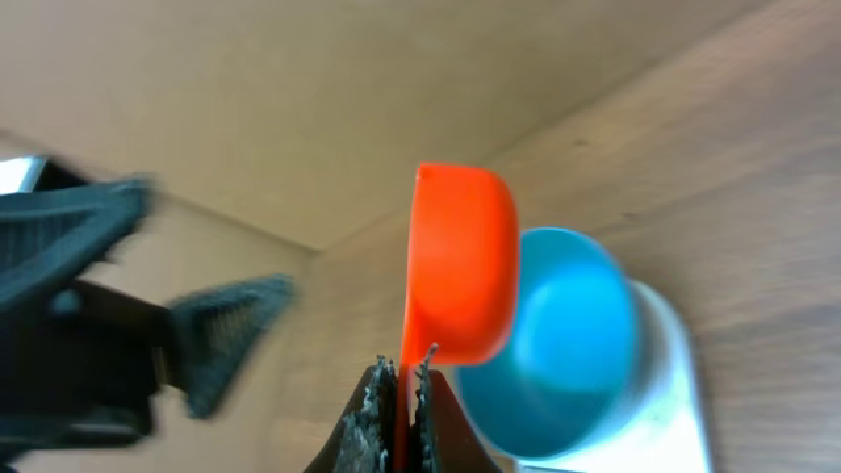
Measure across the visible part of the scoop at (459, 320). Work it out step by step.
Physical size: about 2.7 cm
Edges: (405, 316), (512, 324)
Apparent size = sqrt((512 - 405)^2 + (324 - 316)^2) = 107 px
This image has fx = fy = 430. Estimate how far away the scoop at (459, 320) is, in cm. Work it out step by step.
Distance = focal length * physical size / apparent size = 430 * 2.7 / 107 = 10.9 cm
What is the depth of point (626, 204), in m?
0.40
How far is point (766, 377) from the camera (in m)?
0.27
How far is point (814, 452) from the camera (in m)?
0.25
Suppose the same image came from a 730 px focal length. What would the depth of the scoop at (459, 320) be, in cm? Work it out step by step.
Distance = focal length * physical size / apparent size = 730 * 2.7 / 107 = 18.4 cm
